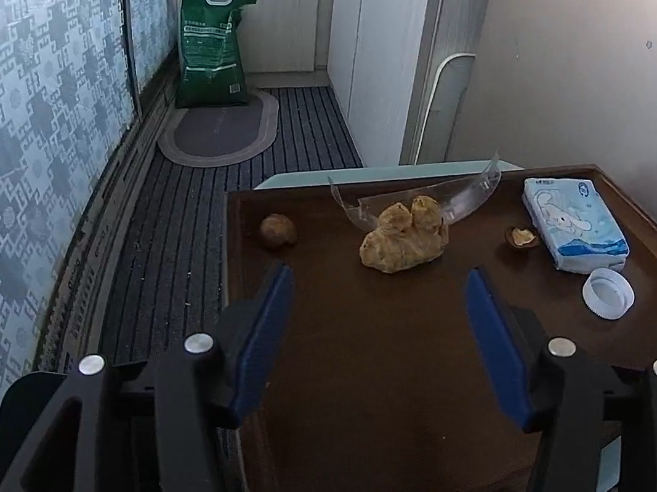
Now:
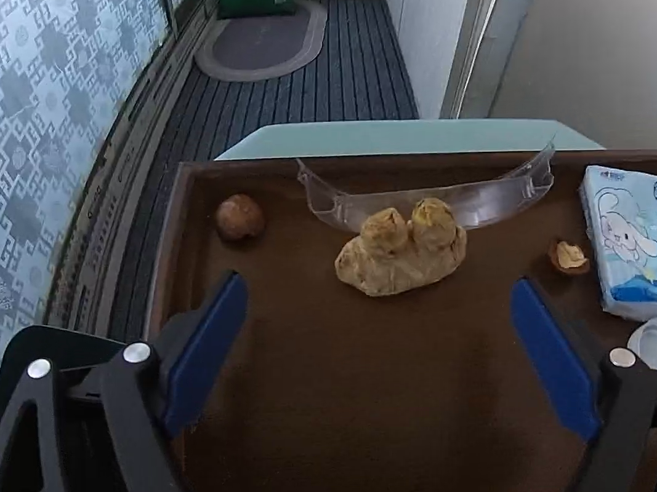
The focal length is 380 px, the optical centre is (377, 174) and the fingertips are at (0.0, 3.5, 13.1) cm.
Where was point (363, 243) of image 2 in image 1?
[381, 230]
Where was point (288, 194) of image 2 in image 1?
[312, 213]
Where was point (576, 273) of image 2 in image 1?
[529, 247]
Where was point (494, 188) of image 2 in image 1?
[461, 193]
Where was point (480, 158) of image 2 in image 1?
[447, 179]
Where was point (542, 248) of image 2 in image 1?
[502, 236]
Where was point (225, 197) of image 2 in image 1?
[265, 215]
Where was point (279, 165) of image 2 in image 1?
[304, 190]
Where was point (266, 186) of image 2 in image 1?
[296, 207]
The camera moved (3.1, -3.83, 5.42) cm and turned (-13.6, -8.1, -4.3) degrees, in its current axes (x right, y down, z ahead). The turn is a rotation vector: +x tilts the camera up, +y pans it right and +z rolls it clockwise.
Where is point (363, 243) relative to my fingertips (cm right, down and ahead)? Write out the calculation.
Match in image 1: (381, 230)
Lens distortion: small
With the camera's turn undone = (381, 230) rotated by (13.6, 8.1, 4.3) degrees = (434, 142)
Shift in y = 142 - 243 = -101 px
Pixels from centre = 142 - 174 = -32 px
Depth = (focal length × move down - pixels from centre × move ahead) / shift = (380 × (-3.83) - (-32) × 5.42) / (-101) = (-1455.4 - (-173.44)) / (-101) = -1281.96 / (-101) = 12.7 cm
Right of the camera = (x - centre x) × depth / focal length = (363 - 377) × 12.7 / 380 = -0.5 cm
Down from the camera = (y - centre y) × depth / focal length = (243 - 174) × 12.7 / 380 = 2.3 cm
From the fingertips = (right, down, depth) - fingertips = (-0.5, 2.3, 12.7) - (0.0, 3.5, 13.1) = (-0.5, -1.2, -0.4) cm
Between the fingers? maybe
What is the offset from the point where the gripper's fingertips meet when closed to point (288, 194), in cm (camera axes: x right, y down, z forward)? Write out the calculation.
Match in image 1: (312, 213)
Lens distortion: small
With the camera's turn undone = (312, 213) rotated by (13.6, 8.1, 4.3) degrees = (367, 119)
Shift in x = 367 - 288 = 79 px
Pixels from centre = 367 - 377 = -10 px
Depth = (focal length × move right - pixels from centre × move ahead) / shift = (380 × 3.1 - (-10) × 5.42) / 79 = (1178 - (-54.2)) / 79 = 1232.2 / 79 = 15.6 cm
Right of the camera = (x - centre x) × depth / focal length = (288 - 377) × 15.6 / 380 = -3.7 cm
Down from the camera = (y - centre y) × depth / focal length = (194 - 174) × 15.6 / 380 = 0.8 cm
From the fingertips = (right, down, depth) - fingertips = (-3.7, 0.8, 15.6) - (0.0, 3.5, 13.1) = (-3.7, -2.7, 2.5) cm
Between the fingers? no
